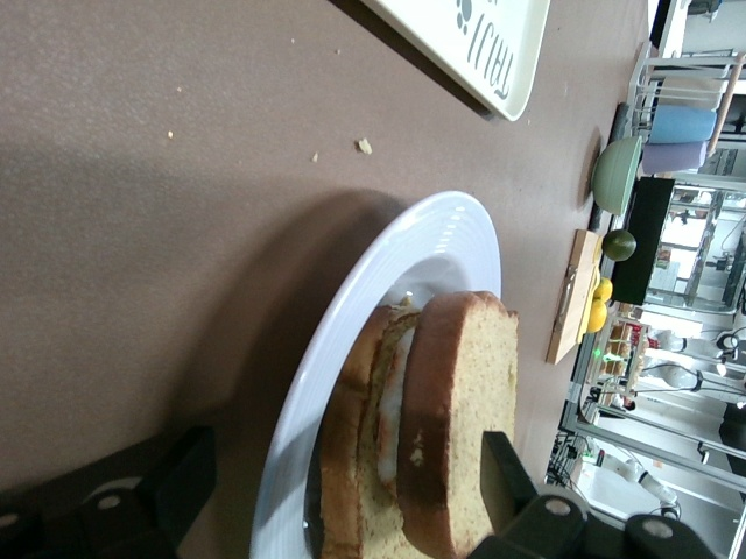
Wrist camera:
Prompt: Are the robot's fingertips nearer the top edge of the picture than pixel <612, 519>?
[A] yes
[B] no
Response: A

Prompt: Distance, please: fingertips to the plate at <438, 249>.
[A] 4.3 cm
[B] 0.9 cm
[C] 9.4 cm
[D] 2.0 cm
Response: C

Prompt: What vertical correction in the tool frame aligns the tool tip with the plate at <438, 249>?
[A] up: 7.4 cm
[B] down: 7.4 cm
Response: A

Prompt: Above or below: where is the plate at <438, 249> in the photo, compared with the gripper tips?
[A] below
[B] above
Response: B

